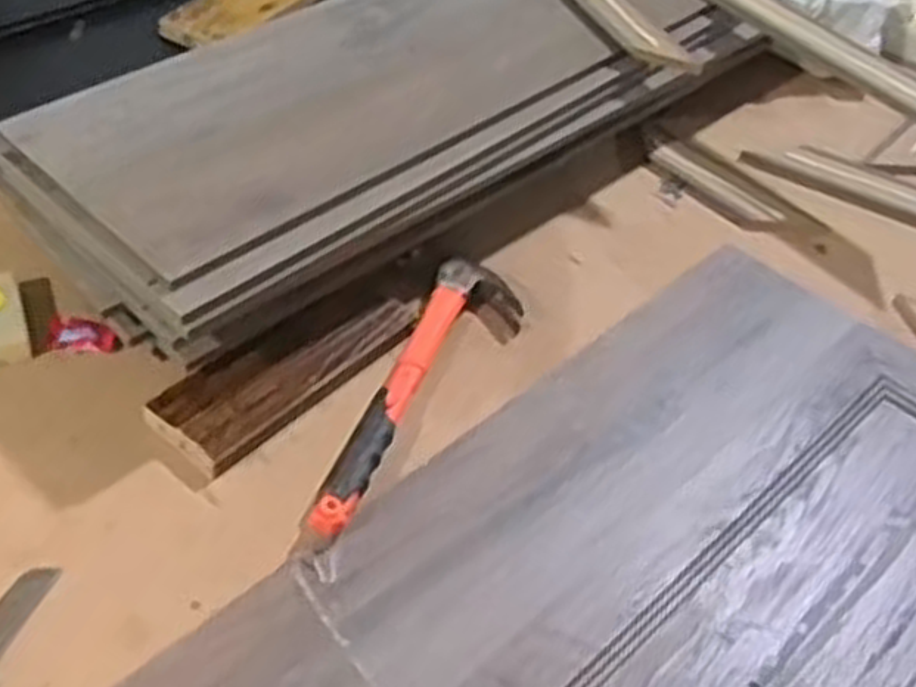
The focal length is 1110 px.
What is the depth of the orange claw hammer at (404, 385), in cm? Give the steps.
Opposite edges: (481, 265), (324, 551)
Actual size across the view ≈ 21.1 cm
Size in pixels = √((481 - 324)² + (551 - 265)²) = 326 px
Depth = focal length × actual size / size in pixels = 1110 × 21.1 / 326 = 71.8 cm
